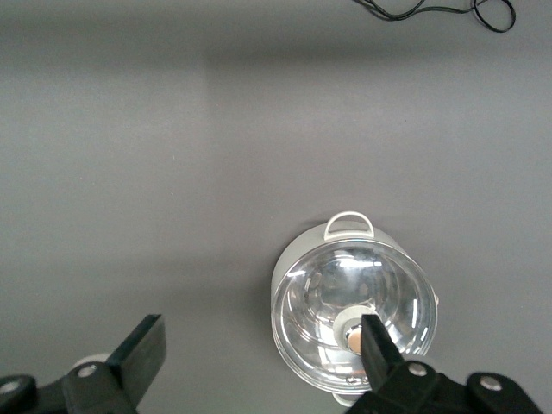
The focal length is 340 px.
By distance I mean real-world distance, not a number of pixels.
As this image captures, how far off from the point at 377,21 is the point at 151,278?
1.942 feet

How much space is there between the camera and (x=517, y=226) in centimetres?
59.0

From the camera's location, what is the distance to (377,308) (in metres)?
0.571

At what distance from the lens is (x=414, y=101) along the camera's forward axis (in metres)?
0.562

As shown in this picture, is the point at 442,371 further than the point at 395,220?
Yes

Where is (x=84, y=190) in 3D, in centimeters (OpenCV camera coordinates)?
(-34.4, -3.2, 58.7)

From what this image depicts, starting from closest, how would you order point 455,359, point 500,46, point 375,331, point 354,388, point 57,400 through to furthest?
point 57,400, point 375,331, point 354,388, point 500,46, point 455,359

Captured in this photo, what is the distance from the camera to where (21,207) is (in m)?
0.592

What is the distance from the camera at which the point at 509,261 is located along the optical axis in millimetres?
599

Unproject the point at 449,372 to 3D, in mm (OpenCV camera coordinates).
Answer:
(327, 313, 631)

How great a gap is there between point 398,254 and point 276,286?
0.178 m

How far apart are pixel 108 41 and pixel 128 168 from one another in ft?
0.697

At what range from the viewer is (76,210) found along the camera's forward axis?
59.1 centimetres

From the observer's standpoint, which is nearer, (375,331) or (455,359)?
(375,331)

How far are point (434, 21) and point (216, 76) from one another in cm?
37.2

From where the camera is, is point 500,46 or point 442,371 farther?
point 442,371

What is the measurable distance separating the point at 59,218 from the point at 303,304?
1.510 feet

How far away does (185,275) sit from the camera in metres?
0.606

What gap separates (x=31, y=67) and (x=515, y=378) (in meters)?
1.039

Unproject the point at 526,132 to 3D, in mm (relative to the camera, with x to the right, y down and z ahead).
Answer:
(426, -130, 567)

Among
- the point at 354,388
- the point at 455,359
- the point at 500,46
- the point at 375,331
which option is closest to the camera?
the point at 375,331

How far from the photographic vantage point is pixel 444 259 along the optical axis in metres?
0.599

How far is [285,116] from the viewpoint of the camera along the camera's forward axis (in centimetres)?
56.7
